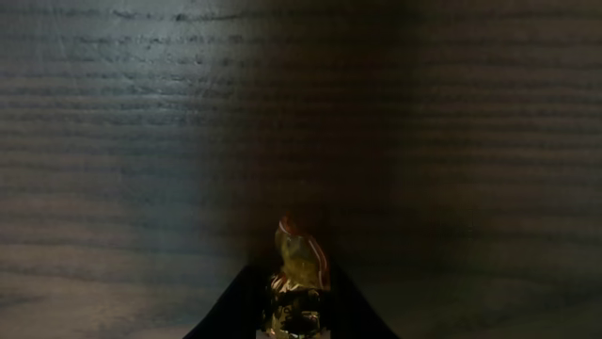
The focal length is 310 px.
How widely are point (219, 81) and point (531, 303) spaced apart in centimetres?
12.6

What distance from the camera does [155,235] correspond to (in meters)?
0.092

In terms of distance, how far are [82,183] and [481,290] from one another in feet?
0.424

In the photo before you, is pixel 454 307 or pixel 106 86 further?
pixel 454 307

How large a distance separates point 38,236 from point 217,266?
0.176ft

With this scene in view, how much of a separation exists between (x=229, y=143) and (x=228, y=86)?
0.049 feet

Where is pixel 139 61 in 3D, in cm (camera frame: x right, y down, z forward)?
(-3.9, -2.7, 7.5)

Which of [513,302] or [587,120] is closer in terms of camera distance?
[587,120]

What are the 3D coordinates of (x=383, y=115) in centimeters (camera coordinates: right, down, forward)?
(2.2, -1.5, 8.2)

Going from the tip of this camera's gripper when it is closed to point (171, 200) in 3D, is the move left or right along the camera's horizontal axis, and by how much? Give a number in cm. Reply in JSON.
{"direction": "left", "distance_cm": 3.7}

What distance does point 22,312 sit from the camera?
100 millimetres

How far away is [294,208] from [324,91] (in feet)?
0.112

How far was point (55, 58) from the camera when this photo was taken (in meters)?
0.074

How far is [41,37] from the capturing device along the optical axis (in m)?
0.073

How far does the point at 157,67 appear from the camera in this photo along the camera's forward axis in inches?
2.99

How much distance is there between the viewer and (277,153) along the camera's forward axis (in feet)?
0.278

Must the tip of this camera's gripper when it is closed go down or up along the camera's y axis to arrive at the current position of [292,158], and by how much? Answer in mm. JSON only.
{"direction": "up", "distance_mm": 34}

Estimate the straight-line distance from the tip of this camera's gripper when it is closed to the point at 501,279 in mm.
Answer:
68

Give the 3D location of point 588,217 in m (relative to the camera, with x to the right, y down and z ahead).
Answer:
(0.090, 0.014, 0.095)

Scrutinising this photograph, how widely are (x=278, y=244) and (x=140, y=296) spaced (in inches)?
1.99

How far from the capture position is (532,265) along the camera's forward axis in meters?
0.101

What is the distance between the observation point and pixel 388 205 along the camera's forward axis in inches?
3.60

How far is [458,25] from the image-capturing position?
0.245ft

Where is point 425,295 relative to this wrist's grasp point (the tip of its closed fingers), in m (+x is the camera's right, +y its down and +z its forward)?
(0.042, 0.011, 0.004)

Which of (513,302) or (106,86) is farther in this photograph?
(513,302)
